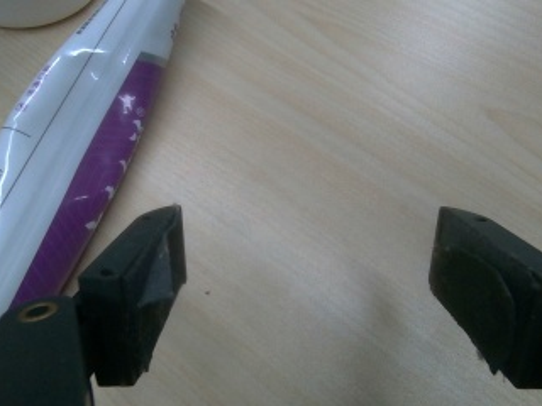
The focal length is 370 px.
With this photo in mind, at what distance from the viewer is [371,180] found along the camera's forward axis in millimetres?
144

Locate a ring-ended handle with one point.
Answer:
(26, 9)

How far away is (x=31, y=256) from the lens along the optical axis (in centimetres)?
10.4

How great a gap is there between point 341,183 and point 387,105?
0.147 ft

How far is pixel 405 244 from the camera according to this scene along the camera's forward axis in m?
0.133

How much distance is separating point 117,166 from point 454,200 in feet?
0.413

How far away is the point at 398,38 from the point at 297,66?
54mm

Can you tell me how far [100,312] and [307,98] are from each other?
12.4 centimetres

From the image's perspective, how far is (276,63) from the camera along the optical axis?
168mm

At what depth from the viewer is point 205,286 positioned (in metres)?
0.125

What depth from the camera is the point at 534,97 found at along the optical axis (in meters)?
0.163

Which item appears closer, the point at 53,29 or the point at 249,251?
the point at 249,251

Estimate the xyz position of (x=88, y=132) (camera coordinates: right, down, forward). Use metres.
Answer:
(-0.061, -0.024, 0.124)

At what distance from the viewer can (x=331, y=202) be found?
0.458 feet

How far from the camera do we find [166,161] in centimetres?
14.5

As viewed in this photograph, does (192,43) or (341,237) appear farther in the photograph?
(192,43)

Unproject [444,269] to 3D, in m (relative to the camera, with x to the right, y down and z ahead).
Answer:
(0.042, 0.016, 0.089)

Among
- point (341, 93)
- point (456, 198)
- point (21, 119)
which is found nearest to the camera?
point (21, 119)
